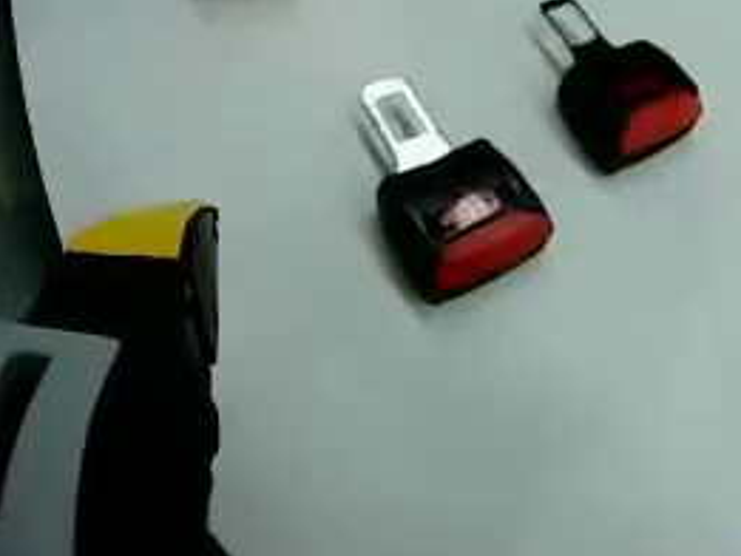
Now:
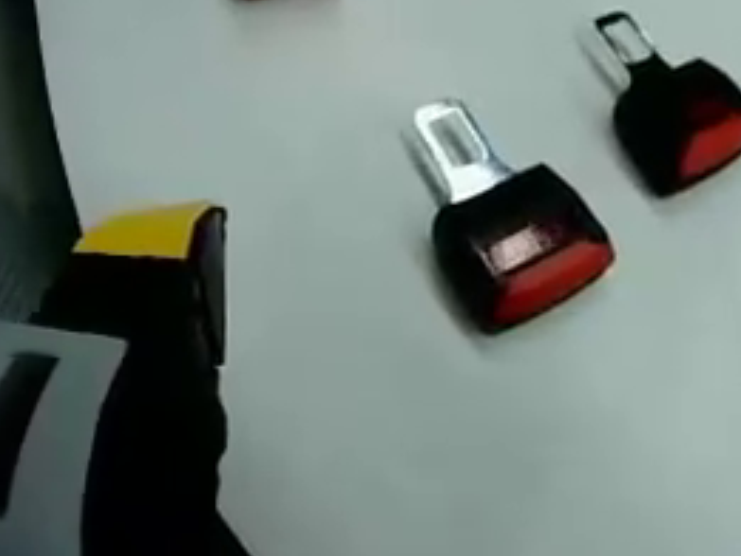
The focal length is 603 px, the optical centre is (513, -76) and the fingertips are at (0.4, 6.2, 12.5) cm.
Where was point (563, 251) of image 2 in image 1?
[500, 221]
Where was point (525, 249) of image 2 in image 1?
[463, 220]
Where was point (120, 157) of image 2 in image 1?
[91, 140]
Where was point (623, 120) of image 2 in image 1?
[566, 99]
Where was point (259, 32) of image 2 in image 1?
[219, 19]
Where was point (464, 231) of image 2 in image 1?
[405, 202]
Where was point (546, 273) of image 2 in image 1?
[484, 243]
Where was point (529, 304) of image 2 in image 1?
[469, 274]
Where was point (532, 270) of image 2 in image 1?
[470, 240]
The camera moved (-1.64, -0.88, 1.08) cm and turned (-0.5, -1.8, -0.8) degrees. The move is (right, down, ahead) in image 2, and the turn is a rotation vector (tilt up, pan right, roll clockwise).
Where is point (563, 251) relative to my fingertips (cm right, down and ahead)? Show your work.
Match in image 1: (500, 221)
Lens distortion: too large to triangulate
Depth by eye ≈ 17.8 cm
Right of the camera ≈ 1.7 cm
Down from the camera ≈ 10.8 cm
From the fingertips = (right, down, depth) − fingertips = (1.7, 10.8, 17.8) − (0.4, 6.2, 12.5) = (1.3, 4.6, 5.3) cm
Is that point where the fingertips would close? no
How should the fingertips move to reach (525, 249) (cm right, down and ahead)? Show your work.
Match in image 1: (463, 220)
Lens distortion: too large to triangulate
Depth by eye ≈ 17.6 cm
Right of the camera ≈ 0.4 cm
Down from the camera ≈ 10.6 cm
From the fingertips = (right, down, depth) − fingertips = (0.4, 10.6, 17.6) − (0.4, 6.2, 12.5) = (0.0, 4.4, 5.1) cm
Is that point where the fingertips would close? no
